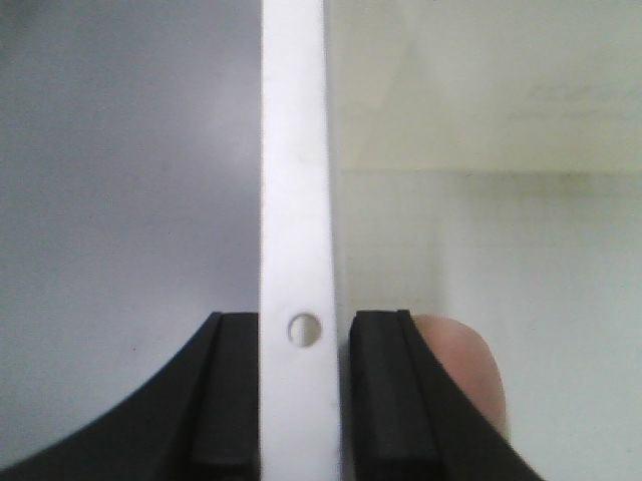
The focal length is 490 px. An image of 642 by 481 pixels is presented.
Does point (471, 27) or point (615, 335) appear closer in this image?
point (471, 27)

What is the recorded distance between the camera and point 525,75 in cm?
23.8

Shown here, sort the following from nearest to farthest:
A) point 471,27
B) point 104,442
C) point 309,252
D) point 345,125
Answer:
point 104,442 < point 309,252 < point 471,27 < point 345,125

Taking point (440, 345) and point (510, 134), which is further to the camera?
point (510, 134)

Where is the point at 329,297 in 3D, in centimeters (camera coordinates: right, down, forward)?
(0.4, 1.5, 9.3)

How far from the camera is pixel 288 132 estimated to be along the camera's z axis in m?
0.106

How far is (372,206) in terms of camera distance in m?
0.338

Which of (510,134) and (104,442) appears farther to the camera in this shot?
(510,134)

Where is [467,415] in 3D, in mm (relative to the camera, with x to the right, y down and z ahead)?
(26, 32, 81)

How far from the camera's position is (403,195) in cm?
34.2

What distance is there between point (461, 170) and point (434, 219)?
0.042m

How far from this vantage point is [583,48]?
0.711 feet

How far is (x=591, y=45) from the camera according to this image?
0.703ft

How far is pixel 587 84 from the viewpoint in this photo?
247 millimetres

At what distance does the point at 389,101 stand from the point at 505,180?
137 millimetres

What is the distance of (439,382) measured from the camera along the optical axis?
0.090 metres

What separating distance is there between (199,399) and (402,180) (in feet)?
0.919

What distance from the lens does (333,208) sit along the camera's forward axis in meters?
0.102

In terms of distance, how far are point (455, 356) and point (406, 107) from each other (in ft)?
0.433

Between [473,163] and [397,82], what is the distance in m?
0.125

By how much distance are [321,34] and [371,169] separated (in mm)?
234

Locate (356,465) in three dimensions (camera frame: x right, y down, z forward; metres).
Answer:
(0.008, 0.043, 0.087)

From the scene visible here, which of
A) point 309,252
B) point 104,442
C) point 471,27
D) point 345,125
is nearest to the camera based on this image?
point 104,442
